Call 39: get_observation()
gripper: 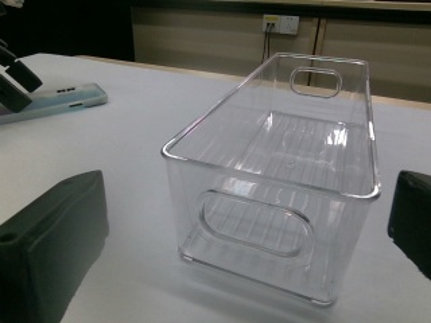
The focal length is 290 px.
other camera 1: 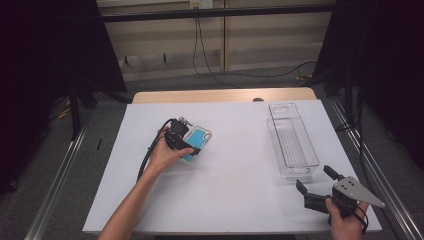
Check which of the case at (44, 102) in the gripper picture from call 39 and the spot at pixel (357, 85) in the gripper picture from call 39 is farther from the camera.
the case at (44, 102) in the gripper picture from call 39
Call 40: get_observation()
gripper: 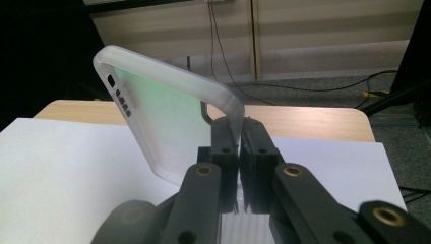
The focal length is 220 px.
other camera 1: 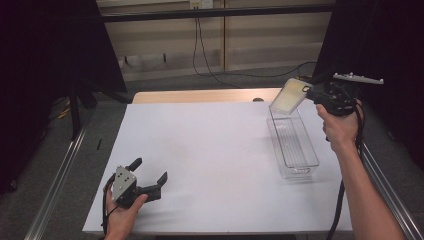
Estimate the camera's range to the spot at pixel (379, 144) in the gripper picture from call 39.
30.5 cm
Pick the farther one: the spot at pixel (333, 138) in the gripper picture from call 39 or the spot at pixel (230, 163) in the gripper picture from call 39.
the spot at pixel (333, 138) in the gripper picture from call 39
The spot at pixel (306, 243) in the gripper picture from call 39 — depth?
13.2 cm
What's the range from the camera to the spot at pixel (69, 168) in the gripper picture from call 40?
40.3 cm
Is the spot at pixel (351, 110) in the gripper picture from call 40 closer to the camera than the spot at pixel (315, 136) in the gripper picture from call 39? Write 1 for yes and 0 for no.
0
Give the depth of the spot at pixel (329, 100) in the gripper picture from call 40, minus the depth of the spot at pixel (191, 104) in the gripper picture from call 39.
101.4 cm
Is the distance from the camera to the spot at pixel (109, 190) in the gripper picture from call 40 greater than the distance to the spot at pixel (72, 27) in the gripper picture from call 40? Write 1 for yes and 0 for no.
0
